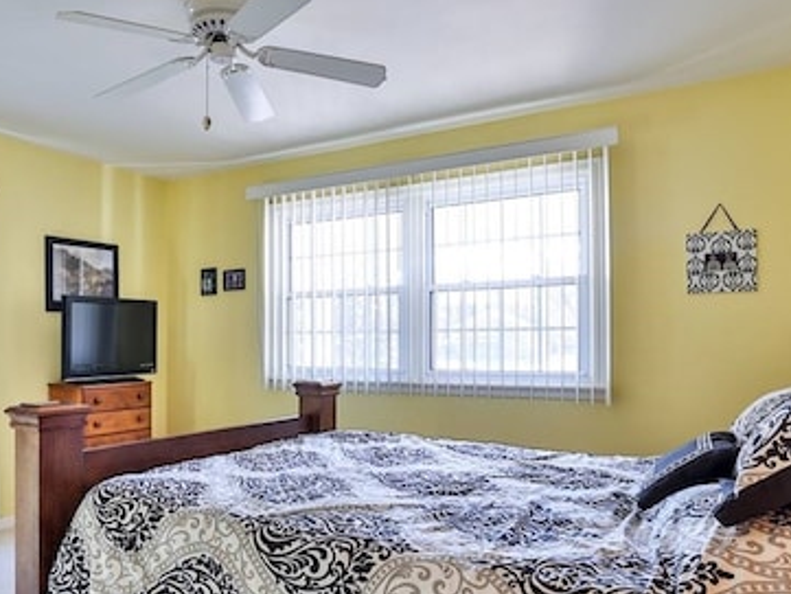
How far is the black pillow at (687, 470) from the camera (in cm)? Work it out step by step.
Endpoints: (638, 492), (739, 450)
Physical span: about 29.1 cm
Span in the image = sqrt((739 - 638)^2 + (492 - 450)^2) = 109 px
Focal length: about 650 px
Depth = focal length * physical span / span in the image = 650 * 29.1 / 109 = 173.5 cm
